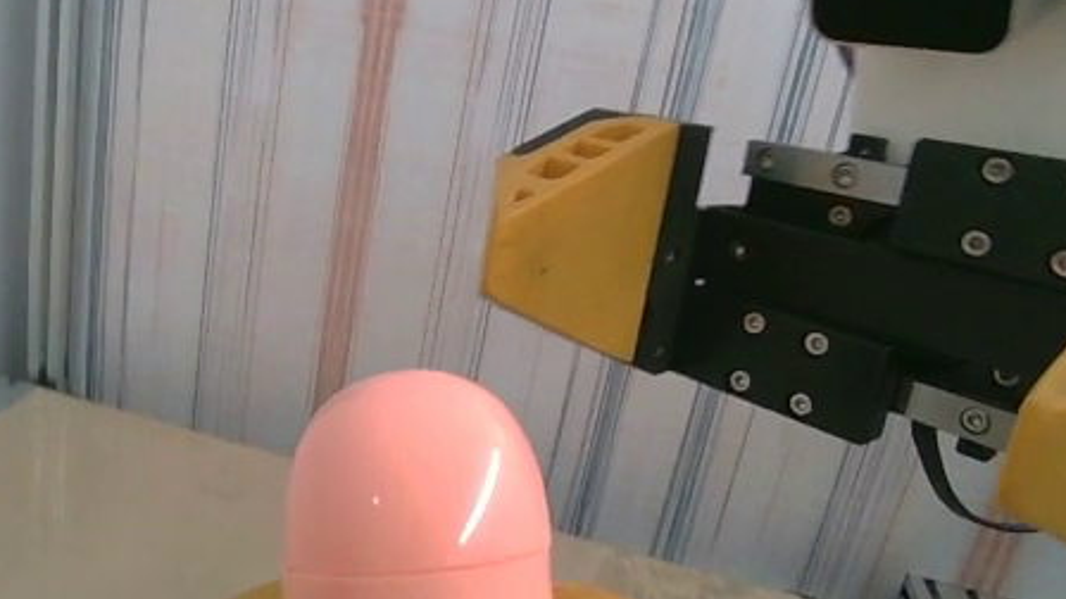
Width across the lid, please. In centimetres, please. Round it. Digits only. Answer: 2
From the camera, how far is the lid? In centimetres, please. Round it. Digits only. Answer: 7
